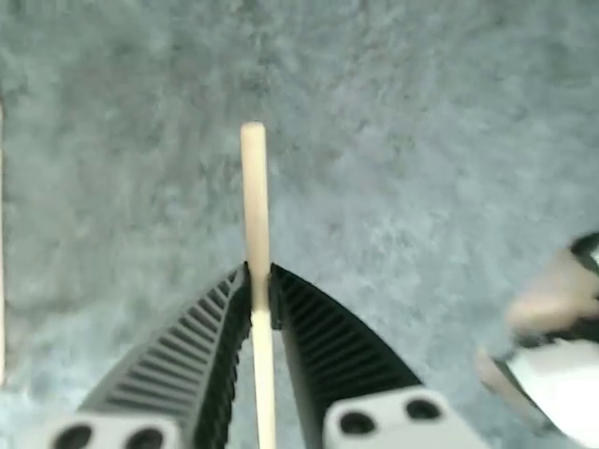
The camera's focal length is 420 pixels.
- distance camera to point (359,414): 2.9 in
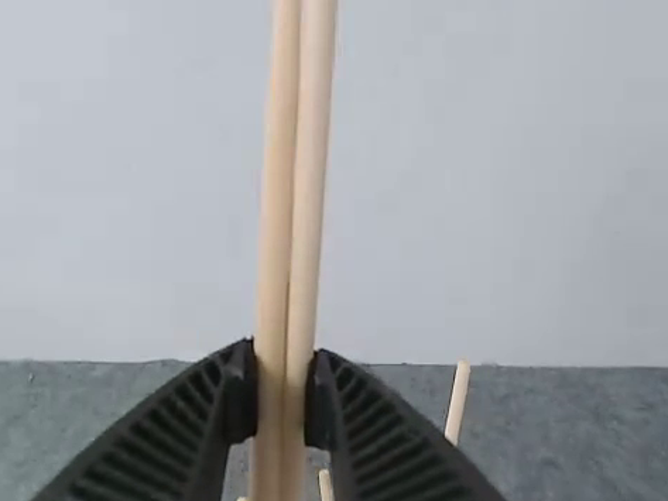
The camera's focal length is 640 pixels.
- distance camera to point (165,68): 17.0 in
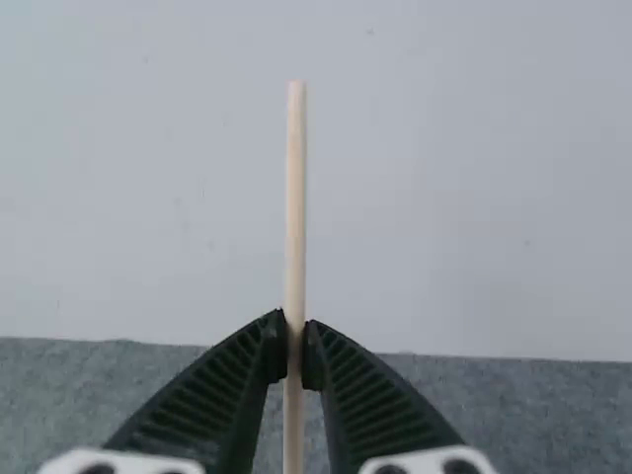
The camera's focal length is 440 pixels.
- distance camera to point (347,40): 11.5 in
